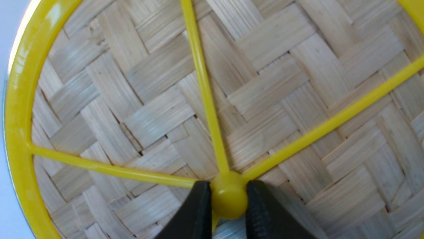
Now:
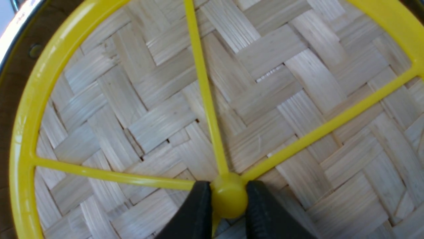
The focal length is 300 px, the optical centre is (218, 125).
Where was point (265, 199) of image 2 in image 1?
on the gripper
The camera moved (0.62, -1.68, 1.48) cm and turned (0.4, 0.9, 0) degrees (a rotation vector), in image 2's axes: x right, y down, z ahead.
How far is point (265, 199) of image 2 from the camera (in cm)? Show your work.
Match in image 1: it moves with the camera, so can't triangulate
Depth ≈ 9.7 cm
